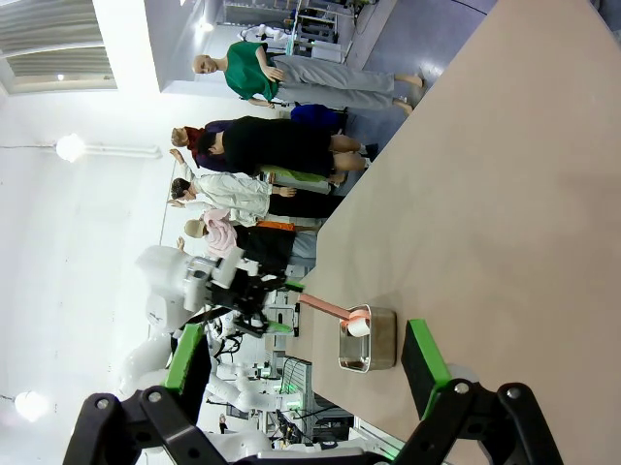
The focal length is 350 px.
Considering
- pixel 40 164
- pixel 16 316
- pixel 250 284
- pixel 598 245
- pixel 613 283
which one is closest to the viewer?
pixel 613 283

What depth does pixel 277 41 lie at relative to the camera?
4028mm

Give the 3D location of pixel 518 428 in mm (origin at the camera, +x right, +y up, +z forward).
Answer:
(57, -52, 75)

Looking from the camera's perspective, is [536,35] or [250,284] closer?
[536,35]

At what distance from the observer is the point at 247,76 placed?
227.9 centimetres

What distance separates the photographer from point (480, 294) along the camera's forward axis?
1.318ft

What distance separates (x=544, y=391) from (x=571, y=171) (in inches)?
8.57

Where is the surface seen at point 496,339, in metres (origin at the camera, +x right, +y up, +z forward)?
(0.214, -0.117, 0.359)

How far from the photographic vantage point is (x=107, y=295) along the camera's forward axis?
4.203 metres

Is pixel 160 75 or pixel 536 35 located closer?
pixel 536 35

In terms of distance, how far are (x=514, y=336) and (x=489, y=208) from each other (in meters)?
0.162

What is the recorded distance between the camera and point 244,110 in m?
4.220

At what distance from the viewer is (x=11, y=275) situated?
3738mm

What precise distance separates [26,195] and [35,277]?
132.0 centimetres

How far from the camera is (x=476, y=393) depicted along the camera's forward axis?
9.3 cm

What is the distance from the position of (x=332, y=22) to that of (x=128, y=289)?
14.866ft

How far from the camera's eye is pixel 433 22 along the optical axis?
6.893 feet

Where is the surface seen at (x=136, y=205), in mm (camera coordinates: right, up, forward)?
(-2542, 480, 4683)

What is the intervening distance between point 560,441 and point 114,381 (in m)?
4.964

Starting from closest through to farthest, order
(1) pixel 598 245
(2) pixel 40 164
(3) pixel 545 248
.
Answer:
1. (1) pixel 598 245
2. (3) pixel 545 248
3. (2) pixel 40 164

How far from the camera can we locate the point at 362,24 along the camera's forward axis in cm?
341.2

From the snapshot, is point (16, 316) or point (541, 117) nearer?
point (541, 117)

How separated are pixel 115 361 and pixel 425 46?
4.936 m
